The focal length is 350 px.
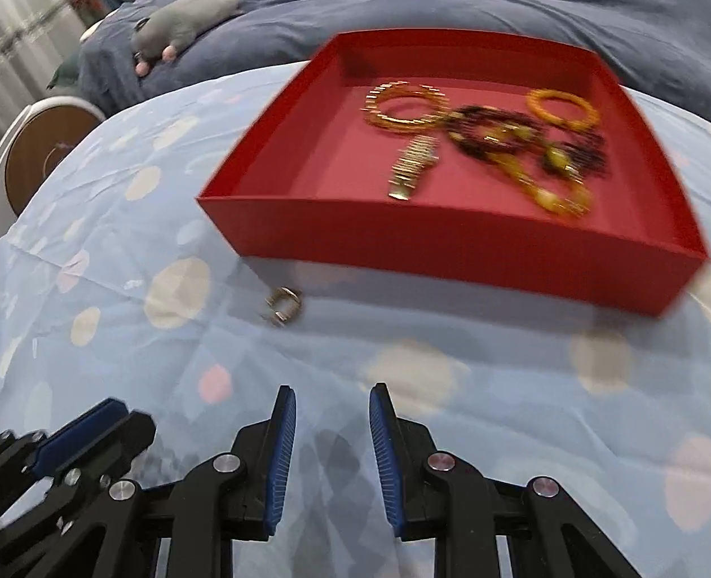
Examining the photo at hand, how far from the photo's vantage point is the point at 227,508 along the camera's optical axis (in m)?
0.061

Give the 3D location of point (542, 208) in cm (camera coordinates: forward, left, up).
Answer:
(17.6, -10.7, 4.7)

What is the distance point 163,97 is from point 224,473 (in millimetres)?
586

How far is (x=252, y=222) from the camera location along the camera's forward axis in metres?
0.163

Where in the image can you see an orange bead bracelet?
(561, 109)

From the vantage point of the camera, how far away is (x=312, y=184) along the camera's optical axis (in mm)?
220

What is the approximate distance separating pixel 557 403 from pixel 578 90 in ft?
0.923

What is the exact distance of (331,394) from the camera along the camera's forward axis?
0.143 m

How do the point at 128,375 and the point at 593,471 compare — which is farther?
the point at 128,375

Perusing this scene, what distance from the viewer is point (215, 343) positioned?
16.9 centimetres

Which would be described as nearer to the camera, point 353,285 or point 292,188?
point 353,285

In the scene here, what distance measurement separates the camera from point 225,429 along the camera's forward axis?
0.142 meters

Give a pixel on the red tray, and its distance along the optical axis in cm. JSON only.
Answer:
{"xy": [443, 248], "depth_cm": 14.2}

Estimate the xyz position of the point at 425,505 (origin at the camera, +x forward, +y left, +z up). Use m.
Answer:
(0.066, -0.017, -0.048)

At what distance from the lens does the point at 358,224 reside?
0.144m

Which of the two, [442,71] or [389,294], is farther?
[442,71]

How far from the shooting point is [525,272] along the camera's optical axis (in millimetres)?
138

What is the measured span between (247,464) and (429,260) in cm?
11.2

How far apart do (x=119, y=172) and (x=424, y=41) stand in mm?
352
